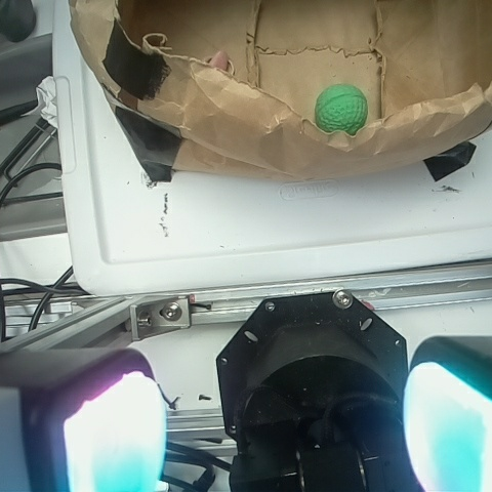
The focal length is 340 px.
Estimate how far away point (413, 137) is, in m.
0.155
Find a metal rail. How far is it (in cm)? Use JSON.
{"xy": [451, 282], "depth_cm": 27.2}
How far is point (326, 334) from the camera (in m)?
0.238
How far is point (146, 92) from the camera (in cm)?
16.1
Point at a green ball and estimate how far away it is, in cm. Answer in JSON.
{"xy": [340, 108], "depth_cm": 24.0}
